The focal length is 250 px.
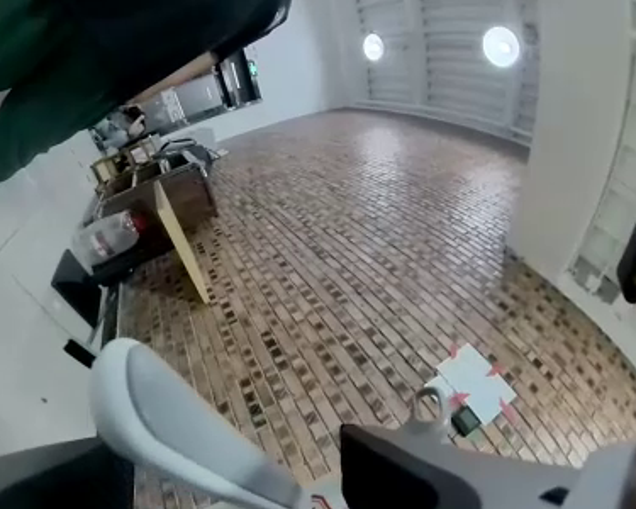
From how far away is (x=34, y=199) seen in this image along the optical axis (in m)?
0.857

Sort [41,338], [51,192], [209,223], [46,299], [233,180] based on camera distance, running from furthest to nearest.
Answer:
1. [233,180]
2. [209,223]
3. [51,192]
4. [46,299]
5. [41,338]

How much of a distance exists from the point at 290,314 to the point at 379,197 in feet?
4.370

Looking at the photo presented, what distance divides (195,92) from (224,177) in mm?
2810

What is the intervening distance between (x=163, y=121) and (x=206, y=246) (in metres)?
4.045

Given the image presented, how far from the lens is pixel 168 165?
7.212 ft

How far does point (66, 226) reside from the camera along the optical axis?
1.135 m

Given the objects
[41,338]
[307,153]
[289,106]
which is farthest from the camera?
[289,106]

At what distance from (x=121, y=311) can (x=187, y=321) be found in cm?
53.3

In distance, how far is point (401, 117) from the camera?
494.0cm

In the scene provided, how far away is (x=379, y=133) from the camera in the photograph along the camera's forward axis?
3.949m

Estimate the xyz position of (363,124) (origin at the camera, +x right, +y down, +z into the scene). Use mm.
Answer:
(857, -2246, 4522)

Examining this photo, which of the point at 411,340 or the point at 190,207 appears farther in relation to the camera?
the point at 190,207

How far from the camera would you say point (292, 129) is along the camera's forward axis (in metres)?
4.789

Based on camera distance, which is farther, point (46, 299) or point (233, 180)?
point (233, 180)

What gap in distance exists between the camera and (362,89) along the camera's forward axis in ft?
19.169

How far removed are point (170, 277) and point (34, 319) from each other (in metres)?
0.903

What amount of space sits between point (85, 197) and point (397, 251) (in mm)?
2392

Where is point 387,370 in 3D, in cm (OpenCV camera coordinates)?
(28.5, 43.0, 94.0)

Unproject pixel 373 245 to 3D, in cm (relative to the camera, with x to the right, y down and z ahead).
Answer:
(33.4, -5.9, 159.8)

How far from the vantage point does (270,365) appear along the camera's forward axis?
3.148 ft

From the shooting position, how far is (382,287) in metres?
1.308

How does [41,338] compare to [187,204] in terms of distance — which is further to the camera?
[187,204]
